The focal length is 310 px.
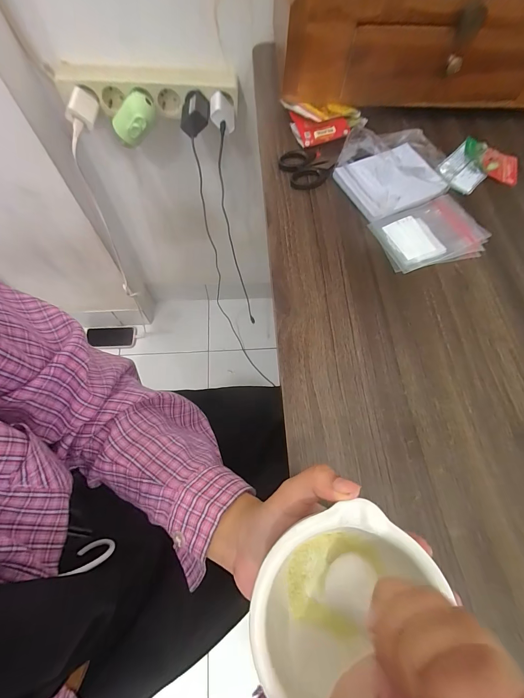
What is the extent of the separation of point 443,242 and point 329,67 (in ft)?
0.797

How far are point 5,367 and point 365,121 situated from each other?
0.473m

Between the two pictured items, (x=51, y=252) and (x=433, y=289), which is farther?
(x=51, y=252)

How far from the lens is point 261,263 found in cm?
104.3

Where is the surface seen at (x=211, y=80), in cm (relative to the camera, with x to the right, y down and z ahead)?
(-8.5, -45.3, 51.4)

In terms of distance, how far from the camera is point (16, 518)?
19.3cm

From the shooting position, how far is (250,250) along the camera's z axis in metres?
0.990

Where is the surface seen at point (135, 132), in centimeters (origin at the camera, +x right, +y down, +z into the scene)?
(-21.3, -36.5, 51.4)

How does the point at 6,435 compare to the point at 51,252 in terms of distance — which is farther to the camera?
the point at 51,252

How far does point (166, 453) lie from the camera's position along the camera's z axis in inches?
9.63

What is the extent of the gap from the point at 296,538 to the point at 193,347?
965mm

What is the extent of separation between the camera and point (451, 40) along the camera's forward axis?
34.9 cm

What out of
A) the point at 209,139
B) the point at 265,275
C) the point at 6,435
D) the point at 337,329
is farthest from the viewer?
the point at 265,275

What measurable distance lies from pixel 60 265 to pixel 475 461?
0.932 metres

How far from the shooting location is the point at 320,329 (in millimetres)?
290

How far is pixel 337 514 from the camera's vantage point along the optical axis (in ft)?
0.525

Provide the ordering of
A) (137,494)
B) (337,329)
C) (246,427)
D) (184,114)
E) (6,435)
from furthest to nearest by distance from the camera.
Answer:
(184,114), (246,427), (337,329), (137,494), (6,435)

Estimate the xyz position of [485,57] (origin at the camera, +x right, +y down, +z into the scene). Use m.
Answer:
(0.256, -0.333, 0.350)

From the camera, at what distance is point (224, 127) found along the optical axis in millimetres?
504

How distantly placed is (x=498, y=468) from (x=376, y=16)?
0.446 m

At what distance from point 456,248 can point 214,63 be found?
52.1 centimetres

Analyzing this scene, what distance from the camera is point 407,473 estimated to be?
24.2 centimetres

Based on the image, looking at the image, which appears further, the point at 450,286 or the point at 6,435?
the point at 450,286
